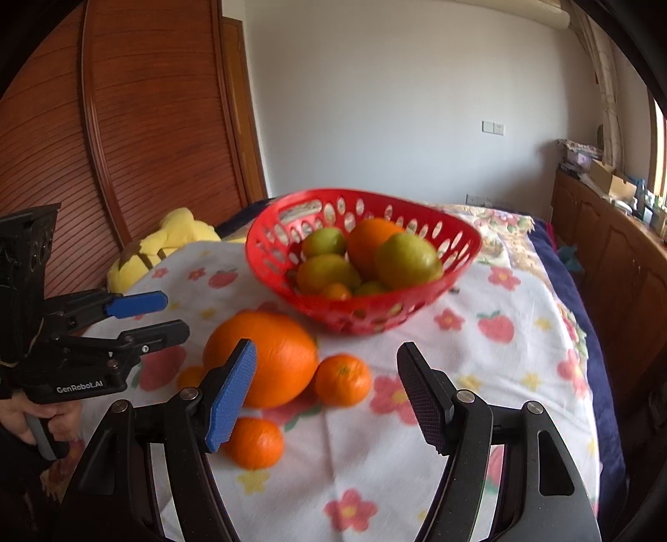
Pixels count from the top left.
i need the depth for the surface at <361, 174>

194.5 cm

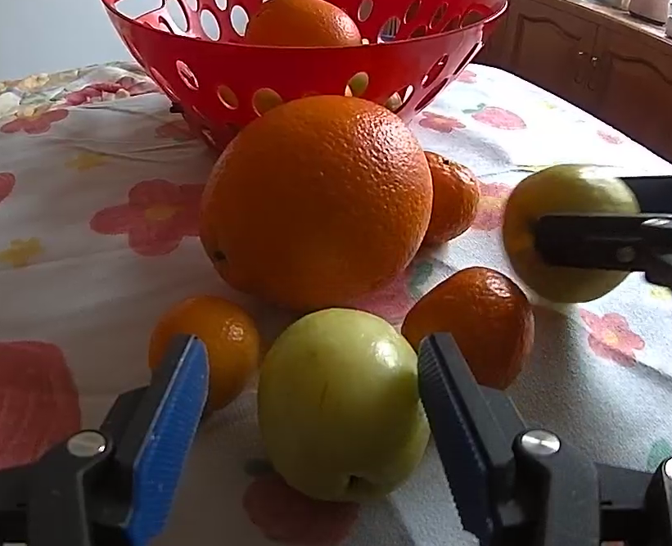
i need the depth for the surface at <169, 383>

9.7 cm

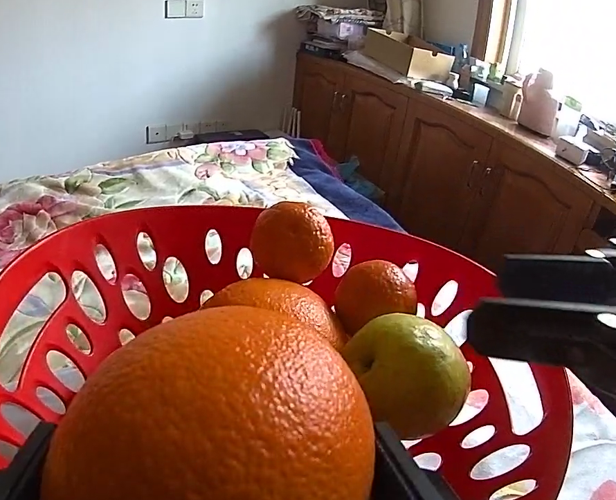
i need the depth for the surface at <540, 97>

126.4 cm

